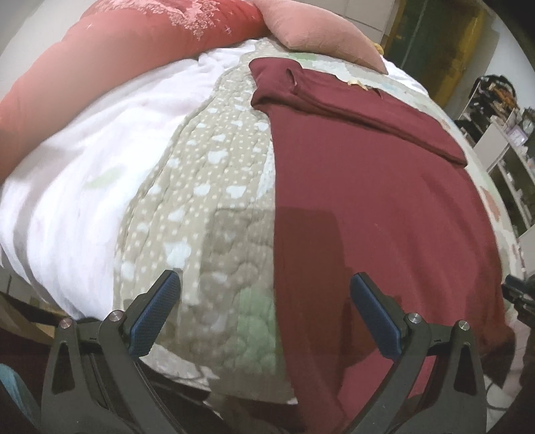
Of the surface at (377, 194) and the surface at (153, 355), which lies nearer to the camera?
The surface at (153, 355).
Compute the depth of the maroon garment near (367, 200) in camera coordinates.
16.0cm.
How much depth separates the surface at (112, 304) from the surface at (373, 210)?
5.4cm.
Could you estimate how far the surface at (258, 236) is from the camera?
13.3cm.
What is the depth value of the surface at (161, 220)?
12.4cm.
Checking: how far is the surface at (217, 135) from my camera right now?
18.6cm.
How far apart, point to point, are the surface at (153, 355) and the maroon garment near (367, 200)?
19.5cm.
